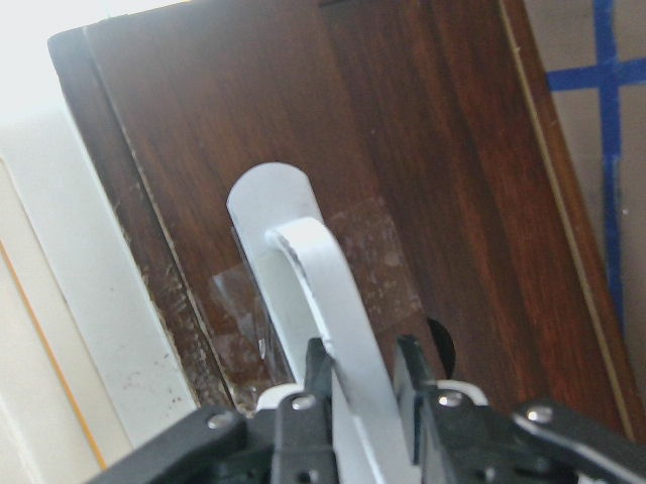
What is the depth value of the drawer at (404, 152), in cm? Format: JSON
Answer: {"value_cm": 20.8}
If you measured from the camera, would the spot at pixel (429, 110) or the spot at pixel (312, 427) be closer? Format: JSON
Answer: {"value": "spot at pixel (312, 427)"}
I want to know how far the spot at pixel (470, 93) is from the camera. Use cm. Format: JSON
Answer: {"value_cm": 21.8}
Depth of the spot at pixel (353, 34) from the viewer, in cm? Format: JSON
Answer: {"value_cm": 20.0}
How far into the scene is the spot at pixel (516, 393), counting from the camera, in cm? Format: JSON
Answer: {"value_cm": 22.7}
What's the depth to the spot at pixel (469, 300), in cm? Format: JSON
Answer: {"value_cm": 21.9}
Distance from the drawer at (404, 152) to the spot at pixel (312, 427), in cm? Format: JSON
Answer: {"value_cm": 14.0}
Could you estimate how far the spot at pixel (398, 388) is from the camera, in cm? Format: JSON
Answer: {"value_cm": 14.5}
